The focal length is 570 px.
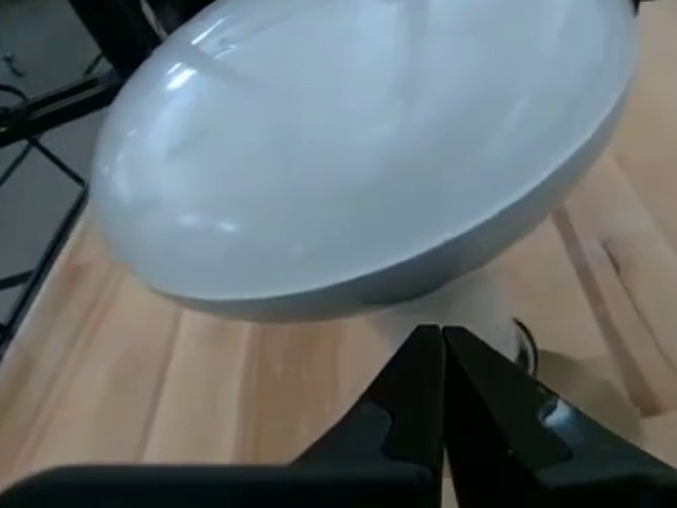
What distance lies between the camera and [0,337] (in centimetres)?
41.5

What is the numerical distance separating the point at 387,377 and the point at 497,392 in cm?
1.5

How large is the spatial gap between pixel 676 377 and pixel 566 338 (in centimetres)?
4.5

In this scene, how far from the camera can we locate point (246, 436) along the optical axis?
0.271m

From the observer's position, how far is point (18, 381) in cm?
37.1

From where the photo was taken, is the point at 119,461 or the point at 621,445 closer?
the point at 621,445

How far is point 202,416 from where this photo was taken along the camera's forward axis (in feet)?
0.952

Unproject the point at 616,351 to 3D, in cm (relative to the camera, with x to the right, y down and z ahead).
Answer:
(11.4, 4.0, 22.5)

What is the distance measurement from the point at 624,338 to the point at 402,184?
187 mm

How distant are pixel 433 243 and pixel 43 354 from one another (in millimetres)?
366

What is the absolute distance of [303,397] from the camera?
273 millimetres

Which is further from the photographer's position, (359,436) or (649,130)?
(649,130)

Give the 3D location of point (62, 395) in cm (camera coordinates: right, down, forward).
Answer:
(-15.8, 8.2, 34.4)

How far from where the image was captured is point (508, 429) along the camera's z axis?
6.5cm

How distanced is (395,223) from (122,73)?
0.672 meters

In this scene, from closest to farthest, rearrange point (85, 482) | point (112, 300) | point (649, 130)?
1. point (85, 482)
2. point (649, 130)
3. point (112, 300)

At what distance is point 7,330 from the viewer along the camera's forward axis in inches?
16.44

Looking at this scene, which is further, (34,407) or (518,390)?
(34,407)

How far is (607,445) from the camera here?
60 mm

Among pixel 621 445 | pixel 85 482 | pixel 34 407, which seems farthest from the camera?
pixel 34 407

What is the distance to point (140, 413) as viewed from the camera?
308 mm

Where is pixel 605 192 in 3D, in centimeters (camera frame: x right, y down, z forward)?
(14.1, -3.3, 28.8)

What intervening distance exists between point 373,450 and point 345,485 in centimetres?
2.7
